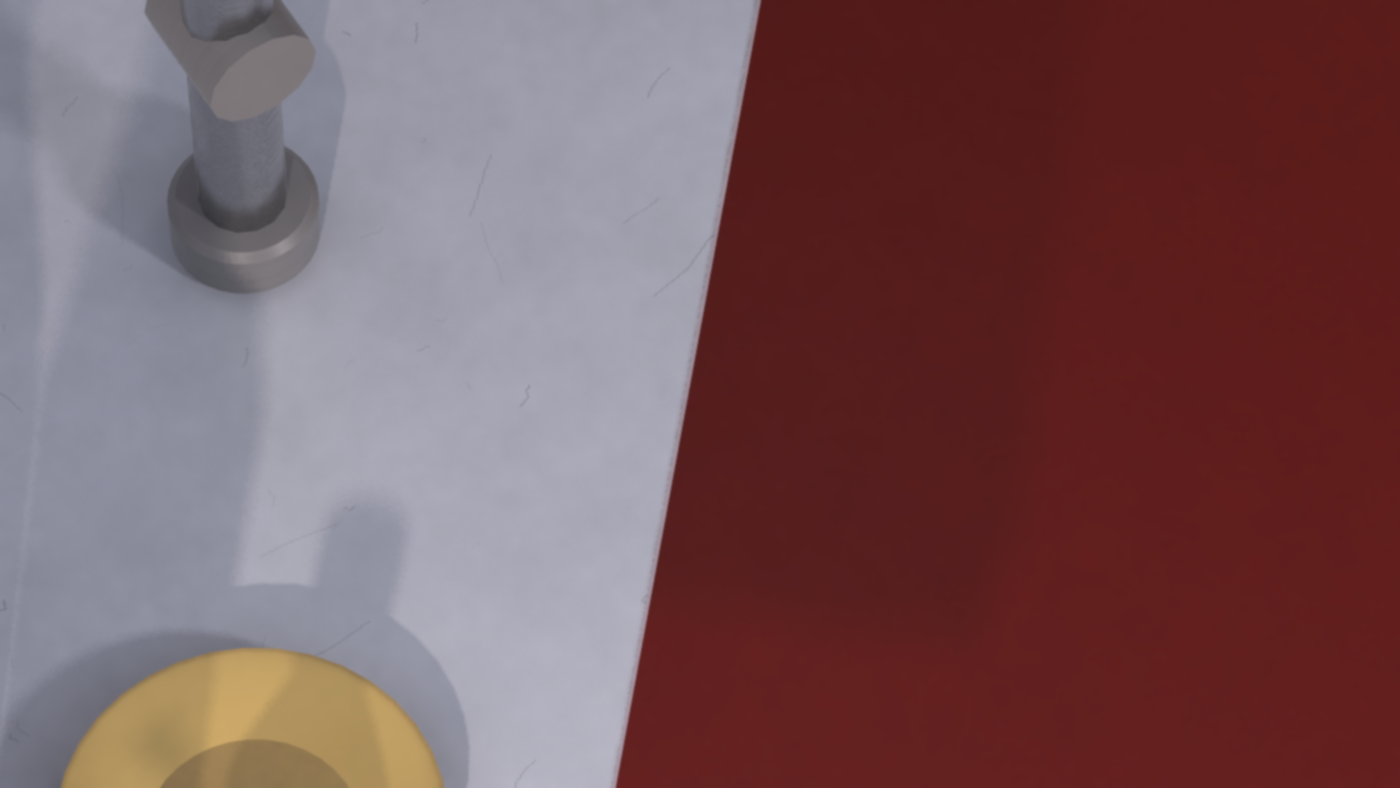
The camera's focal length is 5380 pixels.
**Question:** Say whether pixel <71, 662> is located less than 1 m from the camera that shot this.
A) Yes B) No
**Answer:** B) No

**Question:** Depth order question: does pixel <1313, 707> come after pixel <674, 84> going away from the camera?
A) No B) Yes
**Answer:** B) Yes

**Question:** What's the z-distance of pixel <826, 429> from the camera?
A) 7.0 m B) 3.5 m C) 1.8 m
**Answer:** B) 3.5 m

**Question:** Give me the range from the camera to pixel <62, 553>.
A) 1.2 m B) 0.2 m C) 2.5 m D) 0.5 m
**Answer:** C) 2.5 m

